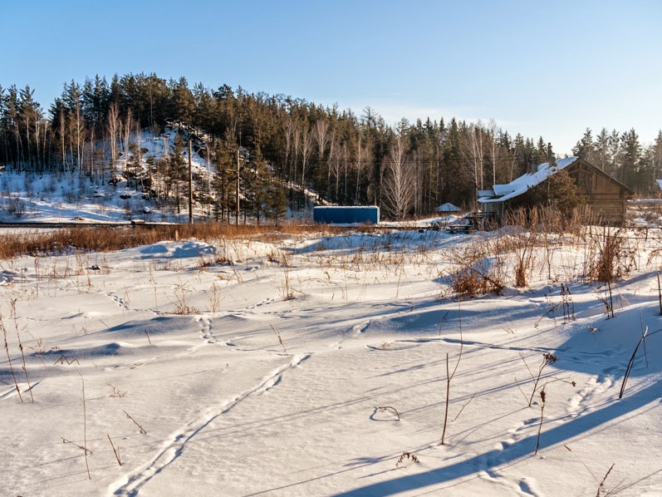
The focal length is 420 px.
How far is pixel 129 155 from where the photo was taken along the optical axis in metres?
54.2

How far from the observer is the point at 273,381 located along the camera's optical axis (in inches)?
109

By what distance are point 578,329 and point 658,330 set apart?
542 millimetres

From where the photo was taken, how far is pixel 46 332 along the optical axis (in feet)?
14.7

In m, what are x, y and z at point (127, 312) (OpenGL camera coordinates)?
(-2.64, -0.82, -5.44)

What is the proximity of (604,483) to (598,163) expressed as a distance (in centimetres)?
9038

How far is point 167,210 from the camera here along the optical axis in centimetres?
4340

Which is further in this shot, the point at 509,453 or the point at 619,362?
the point at 619,362

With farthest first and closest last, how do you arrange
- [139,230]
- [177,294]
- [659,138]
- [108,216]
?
[659,138], [108,216], [139,230], [177,294]

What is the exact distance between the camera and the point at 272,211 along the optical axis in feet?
142

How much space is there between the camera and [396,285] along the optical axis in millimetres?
6788

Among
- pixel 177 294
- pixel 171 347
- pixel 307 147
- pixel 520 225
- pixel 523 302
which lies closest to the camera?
pixel 171 347

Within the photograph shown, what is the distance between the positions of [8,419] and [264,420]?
1436mm

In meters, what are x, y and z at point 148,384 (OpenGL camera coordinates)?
(-1.21, -0.90, -2.79)

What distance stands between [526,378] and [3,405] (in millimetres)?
3200

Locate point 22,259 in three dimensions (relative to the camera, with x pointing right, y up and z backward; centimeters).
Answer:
(-876, -32, -1182)

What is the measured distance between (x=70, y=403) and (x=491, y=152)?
58696 mm

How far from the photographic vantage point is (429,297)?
5562mm

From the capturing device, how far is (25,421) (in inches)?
89.2

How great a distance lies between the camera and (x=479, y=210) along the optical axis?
43230 mm

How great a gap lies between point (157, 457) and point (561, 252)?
335 inches

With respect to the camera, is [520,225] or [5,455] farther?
[520,225]

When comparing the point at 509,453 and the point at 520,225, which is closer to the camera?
the point at 509,453
